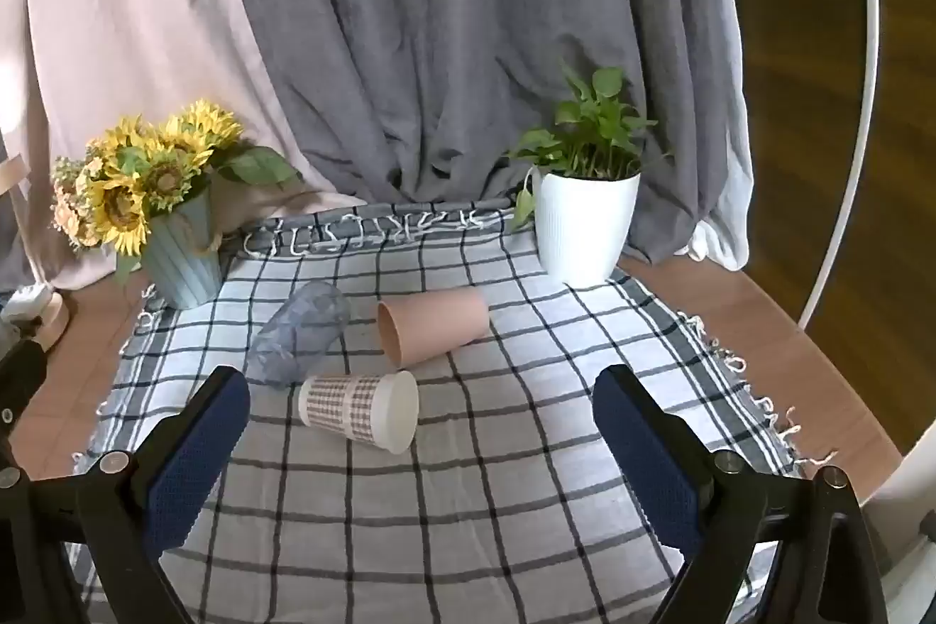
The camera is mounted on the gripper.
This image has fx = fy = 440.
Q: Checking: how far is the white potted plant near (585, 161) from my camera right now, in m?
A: about 0.51 m
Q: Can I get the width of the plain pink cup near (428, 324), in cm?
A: about 7 cm
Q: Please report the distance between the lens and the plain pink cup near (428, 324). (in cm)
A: about 44 cm
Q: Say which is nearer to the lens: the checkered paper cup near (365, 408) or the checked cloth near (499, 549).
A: the checked cloth
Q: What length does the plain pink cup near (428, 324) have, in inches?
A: about 5 in
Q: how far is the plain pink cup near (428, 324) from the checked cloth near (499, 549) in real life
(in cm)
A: about 23 cm
